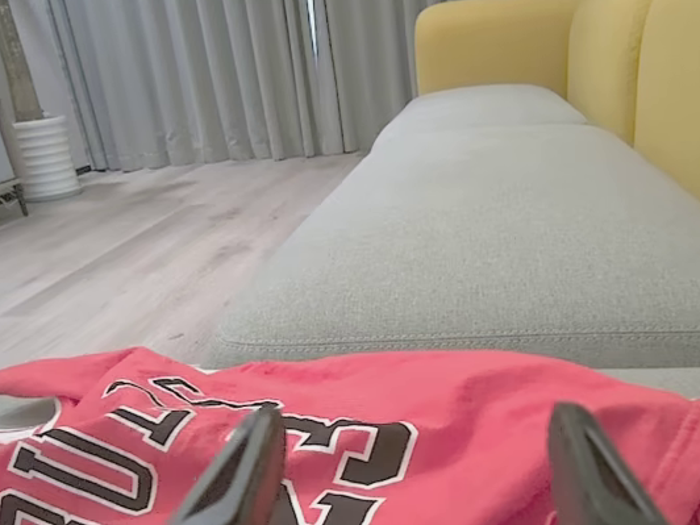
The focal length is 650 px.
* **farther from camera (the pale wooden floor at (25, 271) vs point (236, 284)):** The pale wooden floor at (25, 271)
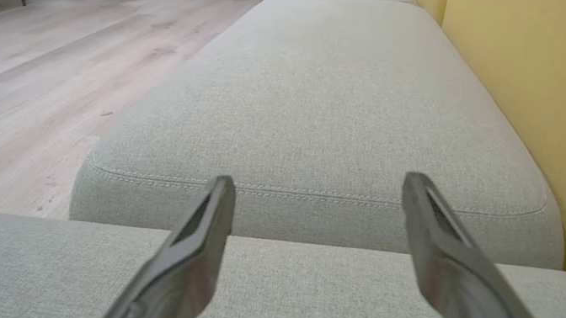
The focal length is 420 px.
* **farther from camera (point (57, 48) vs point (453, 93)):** Point (57, 48)
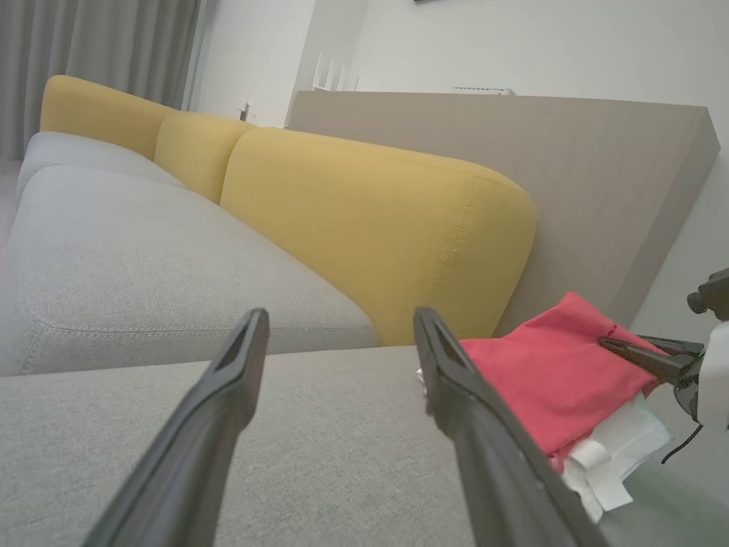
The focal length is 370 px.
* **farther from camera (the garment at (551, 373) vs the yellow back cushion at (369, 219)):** The yellow back cushion
